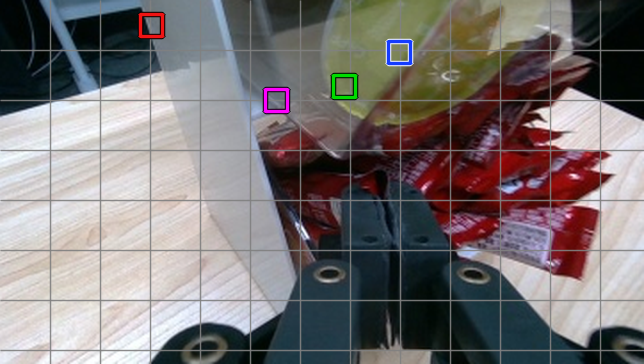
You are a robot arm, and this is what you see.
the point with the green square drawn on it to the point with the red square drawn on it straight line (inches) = 5
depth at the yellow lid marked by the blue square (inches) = 3
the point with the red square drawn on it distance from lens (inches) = 6
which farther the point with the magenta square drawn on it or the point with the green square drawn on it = point with the magenta square drawn on it
